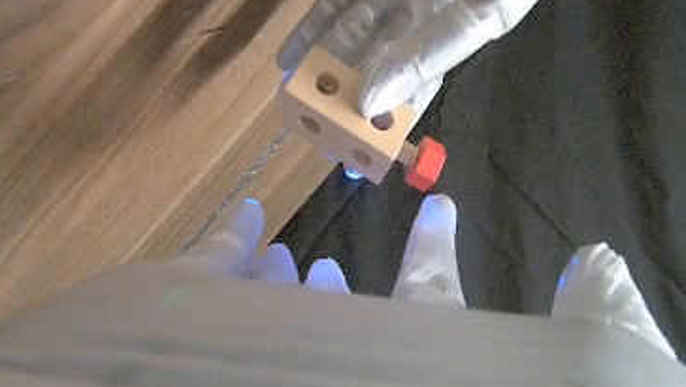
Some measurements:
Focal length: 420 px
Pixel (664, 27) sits 0.706 m from the camera.
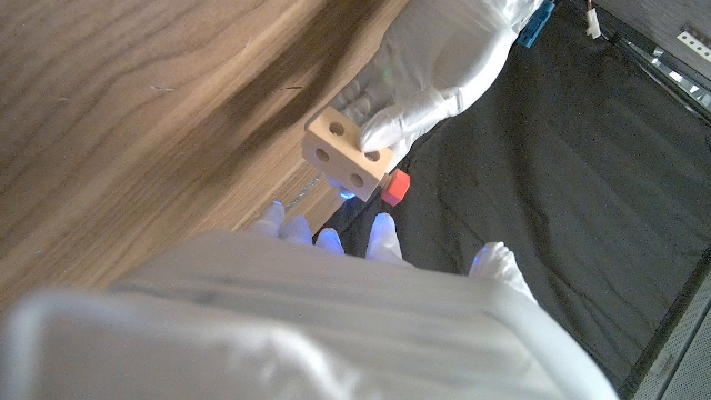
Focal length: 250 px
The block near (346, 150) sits 0.197 m from the camera.
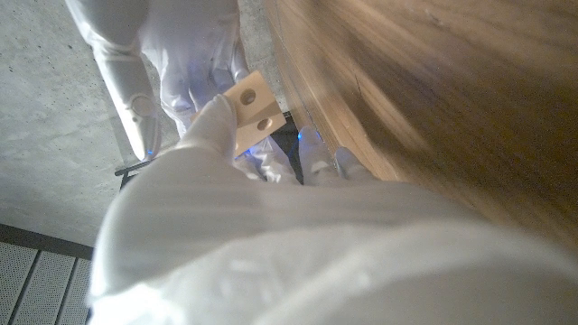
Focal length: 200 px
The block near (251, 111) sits 0.128 m from the camera.
